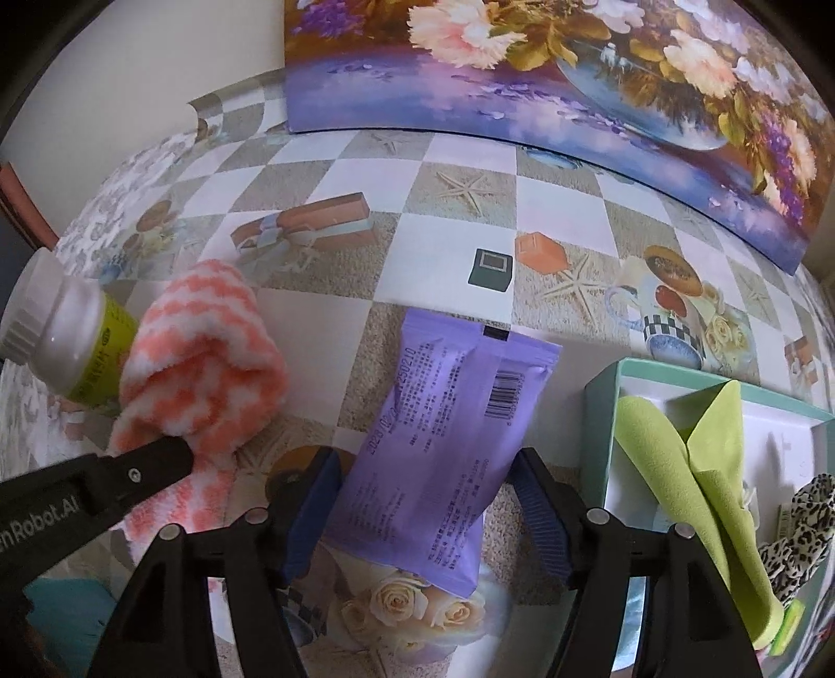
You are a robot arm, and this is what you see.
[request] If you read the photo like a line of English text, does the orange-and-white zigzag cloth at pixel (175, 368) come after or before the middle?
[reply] before
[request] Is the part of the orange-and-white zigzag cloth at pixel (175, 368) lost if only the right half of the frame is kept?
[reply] yes
